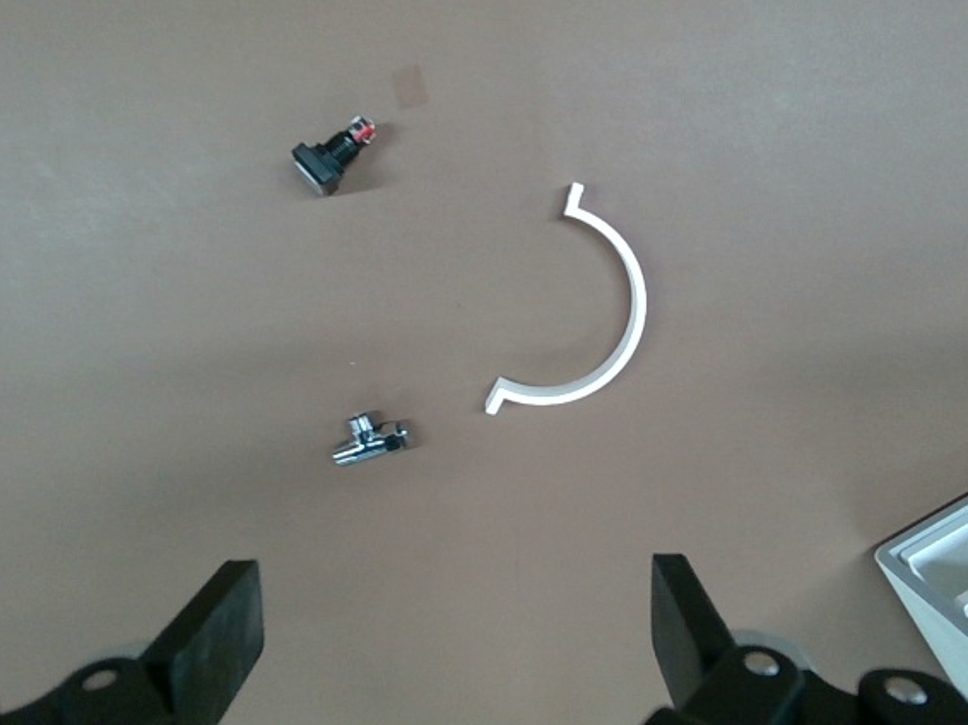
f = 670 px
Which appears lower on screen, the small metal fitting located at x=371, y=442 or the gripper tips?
The gripper tips
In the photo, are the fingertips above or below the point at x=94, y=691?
Above
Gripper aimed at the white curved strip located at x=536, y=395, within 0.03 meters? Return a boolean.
False
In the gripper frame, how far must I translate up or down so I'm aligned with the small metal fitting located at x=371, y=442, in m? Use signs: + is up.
-0.068
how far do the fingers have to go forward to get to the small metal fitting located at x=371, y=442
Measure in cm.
37.0
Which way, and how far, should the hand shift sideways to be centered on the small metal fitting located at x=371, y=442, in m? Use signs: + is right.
-0.095
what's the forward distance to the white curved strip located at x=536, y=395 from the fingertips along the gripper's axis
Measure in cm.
37.0
